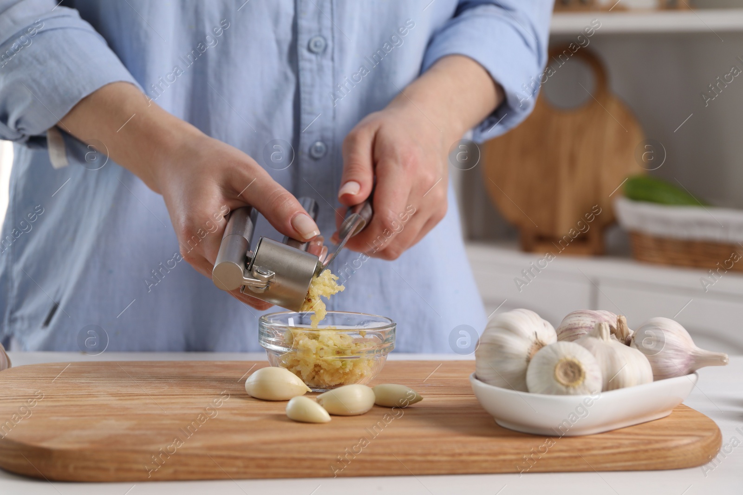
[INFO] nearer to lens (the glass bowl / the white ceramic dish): the white ceramic dish
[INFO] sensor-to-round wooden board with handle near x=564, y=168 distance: 171.4cm
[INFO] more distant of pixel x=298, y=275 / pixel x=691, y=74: pixel x=691, y=74
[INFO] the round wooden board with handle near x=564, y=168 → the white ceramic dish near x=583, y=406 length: 106.6cm
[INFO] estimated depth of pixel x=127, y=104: 87.6cm
